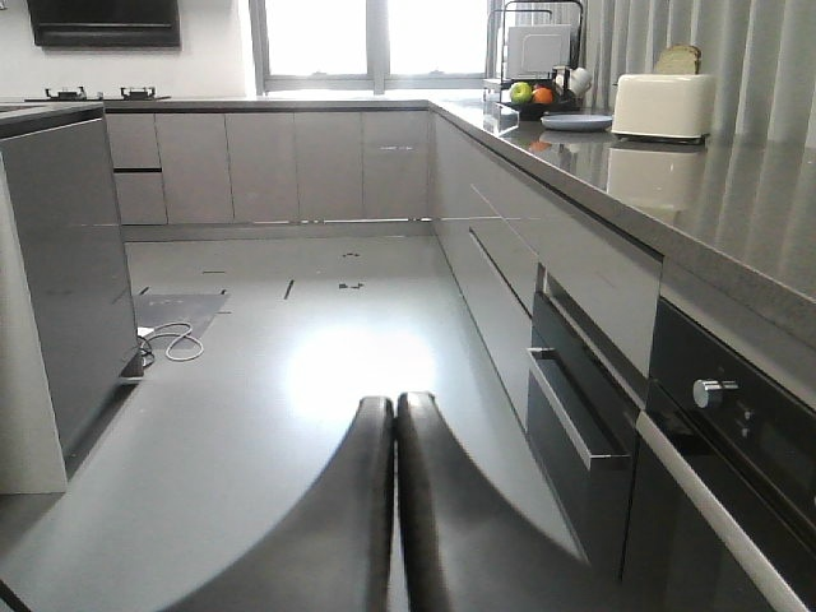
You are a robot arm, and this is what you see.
Answer: to be horizontally centred in the photo, the toaster moves left.
Since the green fruit at (519, 89) won't move, the toaster must go to the left in the image to meet it.
